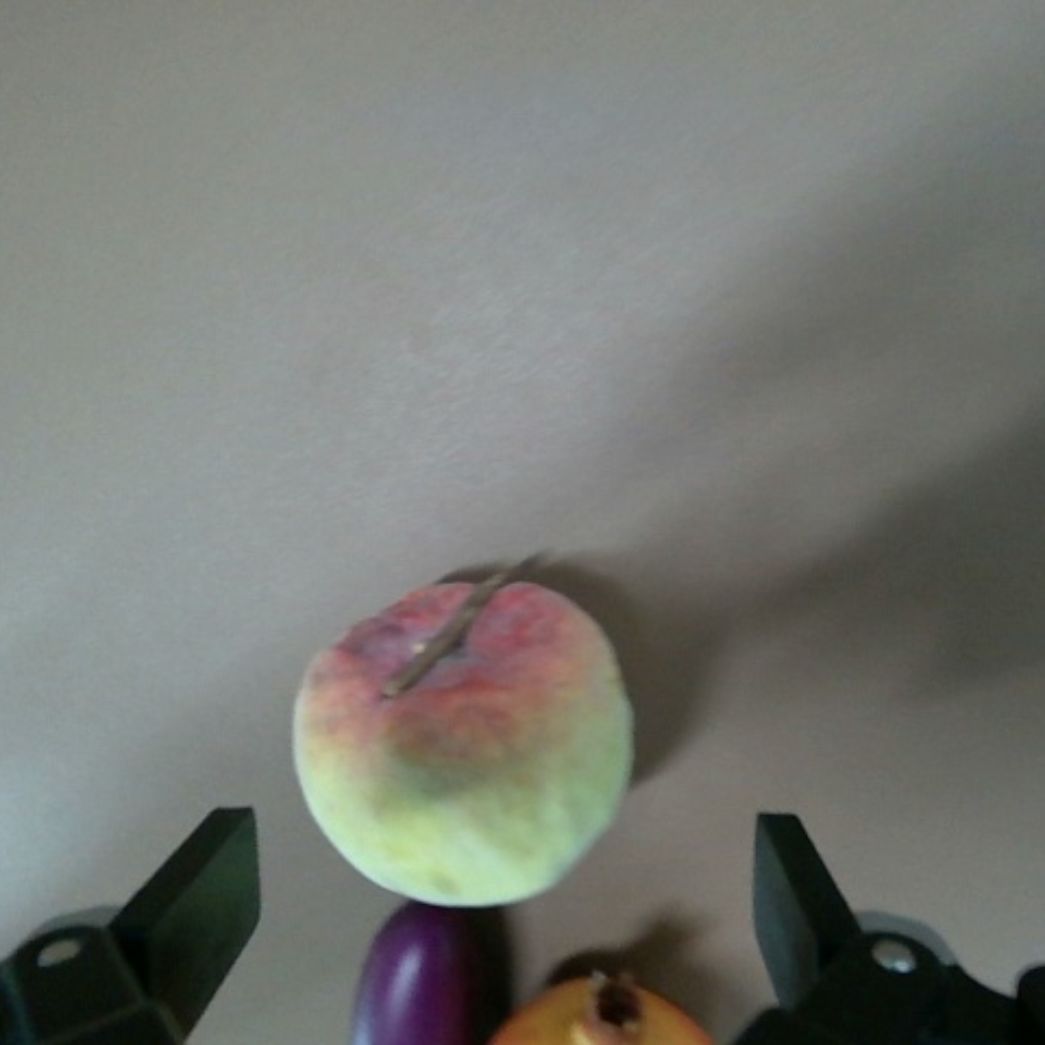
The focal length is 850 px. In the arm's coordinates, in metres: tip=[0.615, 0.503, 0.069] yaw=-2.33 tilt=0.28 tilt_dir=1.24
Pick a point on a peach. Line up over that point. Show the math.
Peach: at (462, 743)
Going straight down, the gripper lands at: (533, 796)
Gap right in the picture ≈ -0.016 m
Gap up in the picture ≈ 0.011 m
Picture right, in the arm's axes = (cos(yaw), sin(yaw)) = (cos(-2.33), sin(-2.33)) = (-0.688, -0.725)
Picture up, in the arm's axes = (-sin(yaw), cos(yaw)) = (0.725, -0.688)
Move = gap right × picture right + gap up × picture up = -0.016 × (-0.688, -0.725) + 0.011 × (0.725, -0.688) = (0.019, 0.004) m
Target = tip + move = (0.615, 0.503) + (0.019, 0.004) = (0.634, 0.507) m
Length of the move = √(0.019² + 0.004²) = 0.019 m
Lined up before moving (within 0.02 m)? 0.019 < 0.02, so yes
